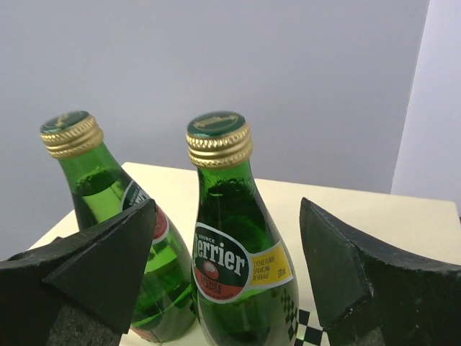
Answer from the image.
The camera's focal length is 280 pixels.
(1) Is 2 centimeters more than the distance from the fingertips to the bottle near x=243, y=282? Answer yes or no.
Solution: No
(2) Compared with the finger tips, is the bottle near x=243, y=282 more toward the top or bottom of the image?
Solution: Bottom
